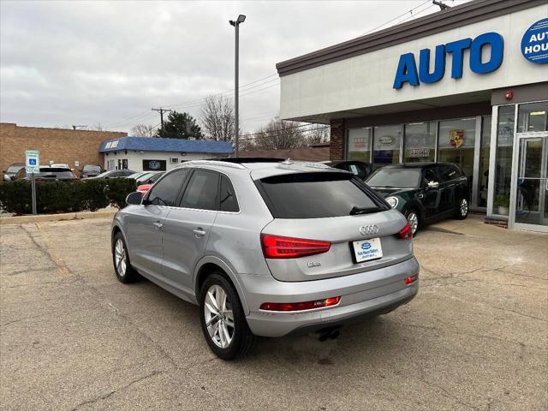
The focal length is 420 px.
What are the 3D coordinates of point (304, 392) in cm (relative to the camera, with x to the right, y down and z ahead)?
(22, 133, 295)

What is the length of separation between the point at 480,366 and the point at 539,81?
8225 millimetres

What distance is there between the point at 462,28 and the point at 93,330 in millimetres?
10827

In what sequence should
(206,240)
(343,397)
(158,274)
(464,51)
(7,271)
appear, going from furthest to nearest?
1. (464,51)
2. (7,271)
3. (158,274)
4. (206,240)
5. (343,397)

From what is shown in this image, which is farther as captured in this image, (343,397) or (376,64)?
(376,64)

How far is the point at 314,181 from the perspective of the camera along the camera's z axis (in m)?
3.59

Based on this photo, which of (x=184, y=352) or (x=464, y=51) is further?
(x=464, y=51)

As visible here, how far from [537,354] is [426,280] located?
2.14 m

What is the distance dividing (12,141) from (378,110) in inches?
1410

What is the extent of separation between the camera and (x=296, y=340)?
12.4 feet

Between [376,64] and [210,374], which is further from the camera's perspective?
[376,64]

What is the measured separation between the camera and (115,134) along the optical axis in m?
43.2

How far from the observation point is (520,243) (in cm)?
814

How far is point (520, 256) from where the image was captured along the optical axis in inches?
279

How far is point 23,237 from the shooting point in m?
9.09

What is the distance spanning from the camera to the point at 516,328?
13.3ft

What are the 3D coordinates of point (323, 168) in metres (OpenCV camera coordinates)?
(0.46, -0.35, 3.88)

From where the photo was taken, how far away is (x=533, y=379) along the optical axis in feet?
10.2

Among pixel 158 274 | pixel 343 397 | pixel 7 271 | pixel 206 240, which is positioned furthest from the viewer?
pixel 7 271

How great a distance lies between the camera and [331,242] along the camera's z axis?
3018mm

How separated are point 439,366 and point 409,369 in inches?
10.0

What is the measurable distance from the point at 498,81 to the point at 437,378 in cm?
895

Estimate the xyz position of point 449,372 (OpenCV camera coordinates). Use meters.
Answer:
(1.37, 1.30, 3.23)
